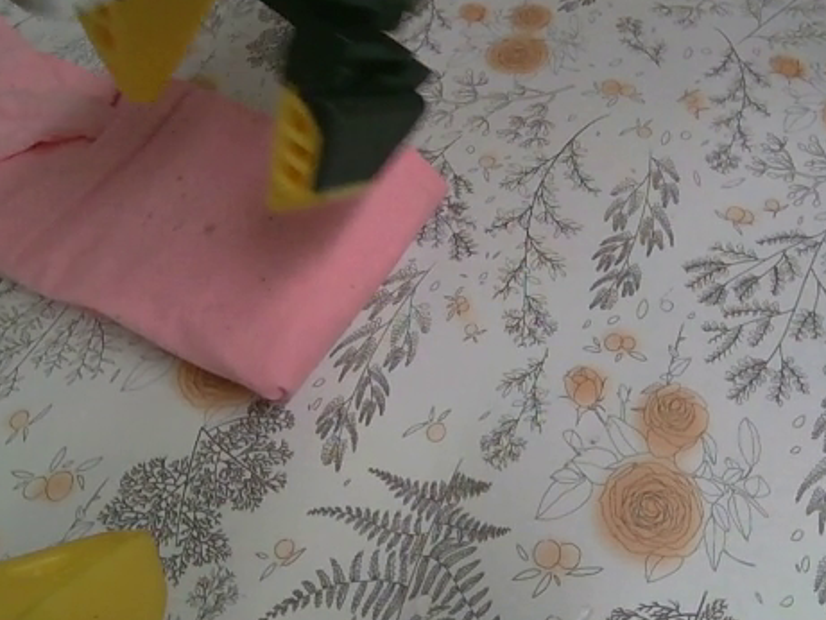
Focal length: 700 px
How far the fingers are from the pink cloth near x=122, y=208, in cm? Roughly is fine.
33
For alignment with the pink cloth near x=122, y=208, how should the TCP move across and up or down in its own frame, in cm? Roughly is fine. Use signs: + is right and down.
-19, 4
